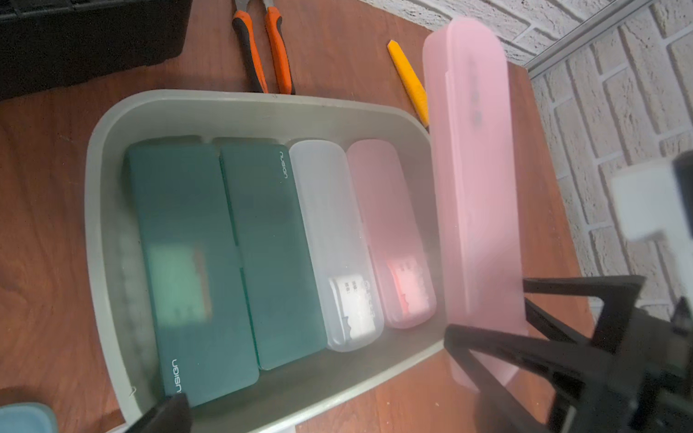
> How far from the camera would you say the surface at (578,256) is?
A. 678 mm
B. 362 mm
A
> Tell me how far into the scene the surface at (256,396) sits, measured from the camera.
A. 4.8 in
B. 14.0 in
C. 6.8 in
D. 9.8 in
D
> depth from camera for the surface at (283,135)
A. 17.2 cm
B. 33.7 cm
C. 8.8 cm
B
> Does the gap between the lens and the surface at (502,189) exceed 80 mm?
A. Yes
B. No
A
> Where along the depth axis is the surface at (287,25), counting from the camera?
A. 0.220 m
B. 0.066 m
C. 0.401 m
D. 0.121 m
C
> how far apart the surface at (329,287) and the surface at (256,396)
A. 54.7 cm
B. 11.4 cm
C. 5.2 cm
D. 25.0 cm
B
